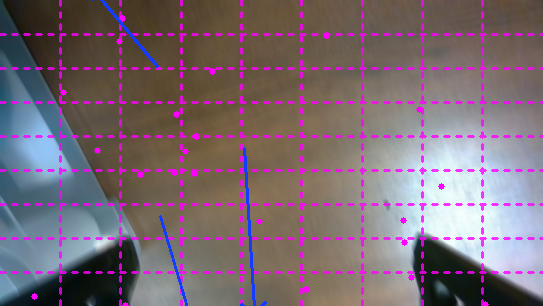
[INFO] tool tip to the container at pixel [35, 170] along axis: 7.0 inches.
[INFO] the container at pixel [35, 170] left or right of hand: Left.
